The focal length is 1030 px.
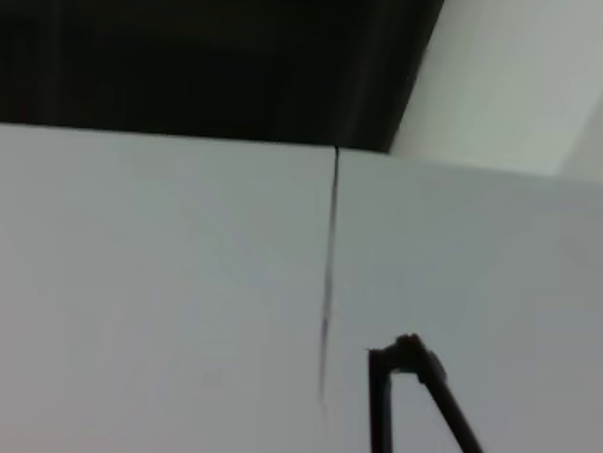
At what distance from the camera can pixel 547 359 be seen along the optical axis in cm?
88.9

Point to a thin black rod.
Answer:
[463,431]

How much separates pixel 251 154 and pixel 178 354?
0.714ft

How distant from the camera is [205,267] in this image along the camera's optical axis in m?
0.939

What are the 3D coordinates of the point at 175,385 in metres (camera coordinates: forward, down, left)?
(0.880, 0.132, 0.105)

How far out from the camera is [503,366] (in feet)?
2.910

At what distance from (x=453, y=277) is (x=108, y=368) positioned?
0.311 metres

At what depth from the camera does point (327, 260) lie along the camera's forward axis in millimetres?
943

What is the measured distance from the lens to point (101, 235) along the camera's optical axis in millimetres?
957

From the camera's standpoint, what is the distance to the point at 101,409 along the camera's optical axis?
0.868 meters

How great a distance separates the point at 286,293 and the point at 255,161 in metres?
0.147

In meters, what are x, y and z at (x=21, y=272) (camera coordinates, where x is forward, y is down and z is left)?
(0.936, 0.040, 0.249)

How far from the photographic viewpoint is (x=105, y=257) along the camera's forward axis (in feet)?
3.098

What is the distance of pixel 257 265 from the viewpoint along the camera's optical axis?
0.939 metres

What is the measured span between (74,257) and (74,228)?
0.031 meters
